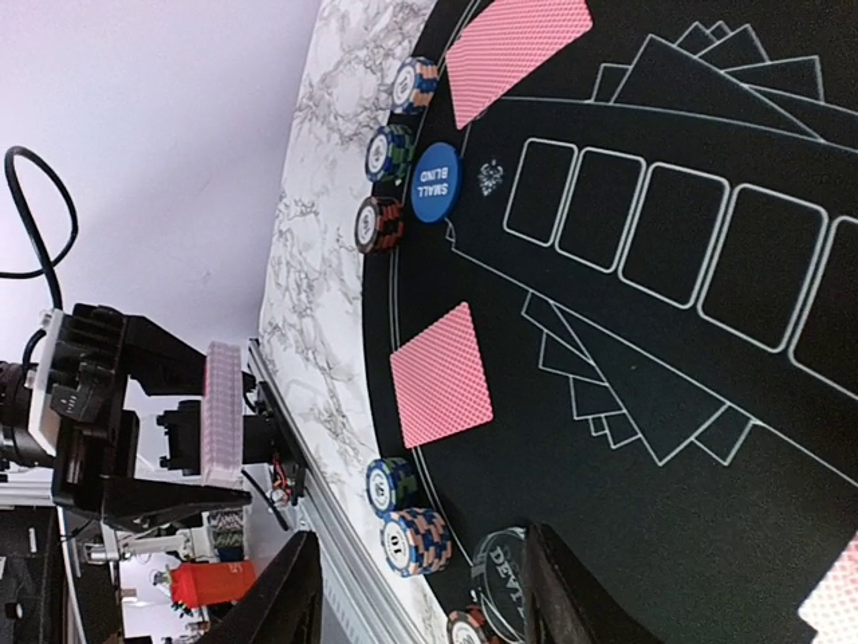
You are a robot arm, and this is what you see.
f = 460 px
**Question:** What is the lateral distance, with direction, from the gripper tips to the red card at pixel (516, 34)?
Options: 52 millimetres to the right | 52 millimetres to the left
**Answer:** 52 millimetres to the right

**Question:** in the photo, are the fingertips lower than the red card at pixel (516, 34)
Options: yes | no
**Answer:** yes

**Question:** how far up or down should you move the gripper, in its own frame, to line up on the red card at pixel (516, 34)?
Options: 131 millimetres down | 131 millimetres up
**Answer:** 131 millimetres up

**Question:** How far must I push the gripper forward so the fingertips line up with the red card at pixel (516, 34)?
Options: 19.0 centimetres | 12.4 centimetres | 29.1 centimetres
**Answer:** 19.0 centimetres

